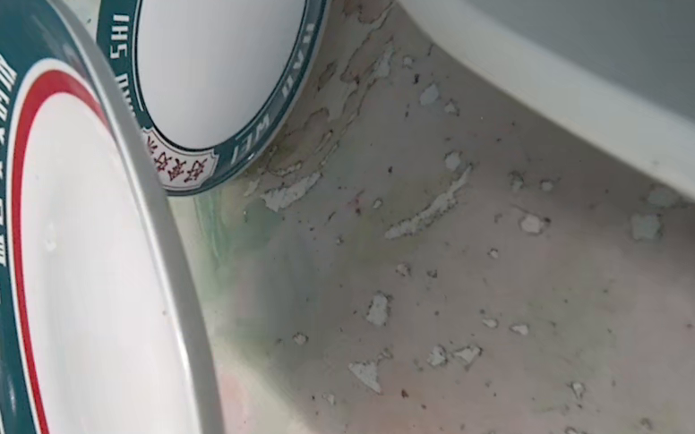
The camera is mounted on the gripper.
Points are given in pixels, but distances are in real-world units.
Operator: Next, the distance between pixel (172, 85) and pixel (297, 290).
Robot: Just about 5.2 inches.
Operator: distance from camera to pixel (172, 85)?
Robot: Around 12.6 inches.
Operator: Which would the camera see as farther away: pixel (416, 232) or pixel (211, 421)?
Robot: Pixel (416, 232) is more distant.
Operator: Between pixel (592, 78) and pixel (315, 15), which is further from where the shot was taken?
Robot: Pixel (315, 15) is the farther one.
